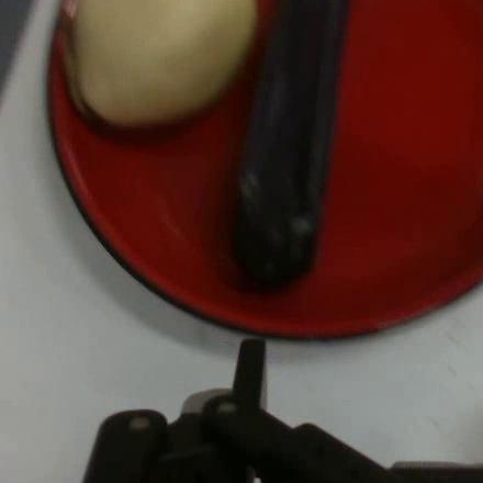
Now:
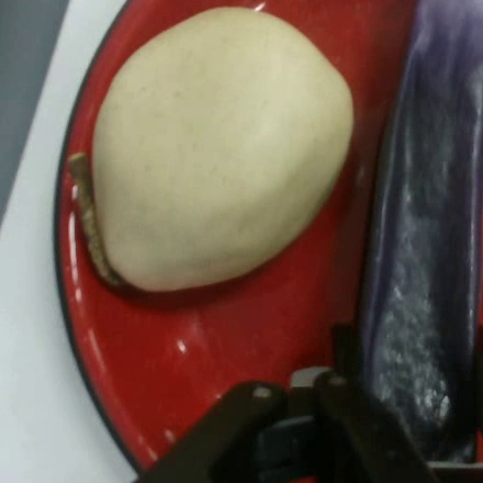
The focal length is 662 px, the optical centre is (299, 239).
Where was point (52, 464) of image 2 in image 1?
[40, 256]
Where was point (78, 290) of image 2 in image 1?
[60, 117]
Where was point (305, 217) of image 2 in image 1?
[220, 77]
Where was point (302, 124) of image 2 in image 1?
[212, 1]
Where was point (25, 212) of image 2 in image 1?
[25, 79]
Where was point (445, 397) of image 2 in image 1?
[291, 176]
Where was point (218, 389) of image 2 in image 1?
[159, 202]
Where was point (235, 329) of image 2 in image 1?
[173, 163]
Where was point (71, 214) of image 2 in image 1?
[57, 64]
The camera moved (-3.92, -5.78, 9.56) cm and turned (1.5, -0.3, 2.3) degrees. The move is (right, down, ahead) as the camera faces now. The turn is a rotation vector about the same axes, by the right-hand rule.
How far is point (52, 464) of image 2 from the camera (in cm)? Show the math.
Same point in image 1: (40, 256)
Lens distortion: small
Without the rotation = (40, 256) rotated by (-1.5, 0.3, -2.3) degrees = (45, 284)
Disparity in y = 284 - 464 = -180 px
Pixels from centre = 284 - 239 = 45 px
Depth = (focal length · move down - pixels from centre · move ahead) / disparity = (662 · (-5.78) - 45 · 9.56) / (-180) = (-3826.36 - 430.2) / (-180) = -4256.56 / (-180) = 23.6 cm
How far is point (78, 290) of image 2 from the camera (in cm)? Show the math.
Same point in image 1: (60, 117)
Lens distortion: small
Without the rotation = (60, 117) rotated by (-1.5, 0.3, -2.3) degrees = (61, 145)
Disparity in y = 145 - 290 = -145 px
Pixels from centre = 145 - 239 = -94 px
Depth = (focal length · move down - pixels from centre · move ahead) / disparity = (662 · (-5.78) - (-94) · 9.56) / (-145) = (-3826.36 - (-898.64)) / (-145) = -2927.72 / (-145) = 20.2 cm
